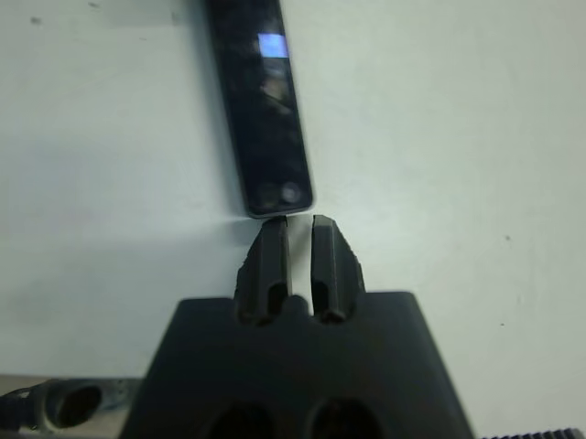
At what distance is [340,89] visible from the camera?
119mm

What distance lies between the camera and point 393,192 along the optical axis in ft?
0.42

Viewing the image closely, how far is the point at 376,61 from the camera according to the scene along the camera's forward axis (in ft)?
0.40

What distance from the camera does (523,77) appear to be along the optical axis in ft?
0.48

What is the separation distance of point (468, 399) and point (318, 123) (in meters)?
0.16

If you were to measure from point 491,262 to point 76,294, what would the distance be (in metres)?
0.19

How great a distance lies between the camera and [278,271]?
0.259 ft

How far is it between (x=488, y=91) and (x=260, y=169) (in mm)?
129

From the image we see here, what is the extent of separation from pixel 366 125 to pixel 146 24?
9.4 centimetres

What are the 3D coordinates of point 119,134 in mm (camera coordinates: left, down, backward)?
(65, -36, -97)

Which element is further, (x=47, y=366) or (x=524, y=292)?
(x=524, y=292)

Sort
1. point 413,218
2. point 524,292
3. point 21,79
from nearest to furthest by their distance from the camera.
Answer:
1. point 21,79
2. point 413,218
3. point 524,292

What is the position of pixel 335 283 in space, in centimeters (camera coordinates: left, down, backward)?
(-0.9, 1.4, -7.5)

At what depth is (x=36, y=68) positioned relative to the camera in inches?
3.48

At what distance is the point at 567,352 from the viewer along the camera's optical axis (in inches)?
6.59

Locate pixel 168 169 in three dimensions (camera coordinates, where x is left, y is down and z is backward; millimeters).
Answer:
(50, -24, -102)

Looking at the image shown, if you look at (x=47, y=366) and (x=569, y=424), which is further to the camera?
(x=569, y=424)

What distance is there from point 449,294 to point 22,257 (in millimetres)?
179

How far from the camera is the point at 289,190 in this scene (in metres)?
0.11

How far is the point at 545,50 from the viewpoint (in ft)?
0.50

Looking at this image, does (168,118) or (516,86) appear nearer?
(168,118)

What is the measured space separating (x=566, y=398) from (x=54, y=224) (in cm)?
29.2

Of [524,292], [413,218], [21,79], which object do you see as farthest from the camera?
[524,292]
